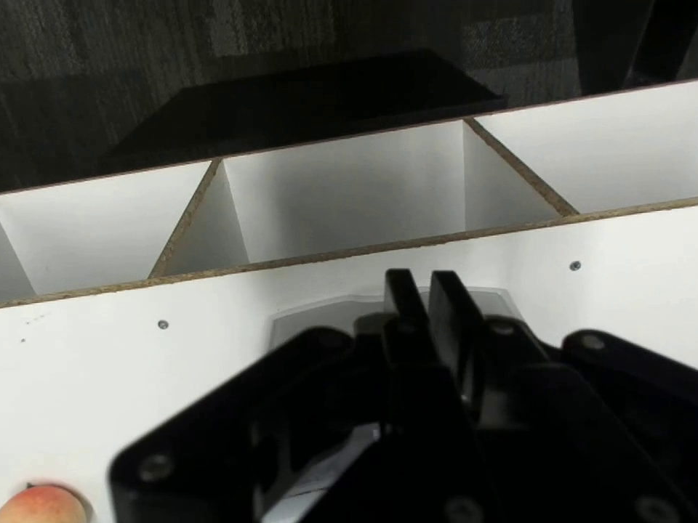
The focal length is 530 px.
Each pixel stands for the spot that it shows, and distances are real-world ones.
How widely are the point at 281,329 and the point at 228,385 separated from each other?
0.867ft

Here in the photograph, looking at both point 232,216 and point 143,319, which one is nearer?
point 143,319

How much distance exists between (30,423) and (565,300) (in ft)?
1.417

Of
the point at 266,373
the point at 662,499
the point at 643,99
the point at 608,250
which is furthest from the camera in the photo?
the point at 643,99

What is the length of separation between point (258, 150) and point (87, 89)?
62.9cm

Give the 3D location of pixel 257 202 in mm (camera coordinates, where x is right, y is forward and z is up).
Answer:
(-116, 666, 74)

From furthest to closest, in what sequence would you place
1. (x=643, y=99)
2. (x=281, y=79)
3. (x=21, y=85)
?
(x=21, y=85), (x=281, y=79), (x=643, y=99)

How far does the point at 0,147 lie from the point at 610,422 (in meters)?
1.315

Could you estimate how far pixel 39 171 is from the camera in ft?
3.732

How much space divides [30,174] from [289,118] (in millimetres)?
753

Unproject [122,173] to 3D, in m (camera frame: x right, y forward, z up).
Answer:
(-0.279, 0.645, 0.108)

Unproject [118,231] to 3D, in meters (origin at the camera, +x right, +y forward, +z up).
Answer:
(-0.295, 0.672, 0.039)

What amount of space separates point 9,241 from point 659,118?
0.819 metres

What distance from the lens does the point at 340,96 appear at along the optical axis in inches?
30.77

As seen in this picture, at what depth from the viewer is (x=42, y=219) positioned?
2.166ft

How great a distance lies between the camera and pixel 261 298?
382 millimetres

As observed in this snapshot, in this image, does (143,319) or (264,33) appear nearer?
(143,319)

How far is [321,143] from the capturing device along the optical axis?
0.636m

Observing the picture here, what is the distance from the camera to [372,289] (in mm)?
384

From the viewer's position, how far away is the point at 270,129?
0.666m

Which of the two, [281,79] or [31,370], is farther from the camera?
[281,79]

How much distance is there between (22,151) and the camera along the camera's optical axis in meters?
1.115

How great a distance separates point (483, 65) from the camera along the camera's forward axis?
3.579 feet
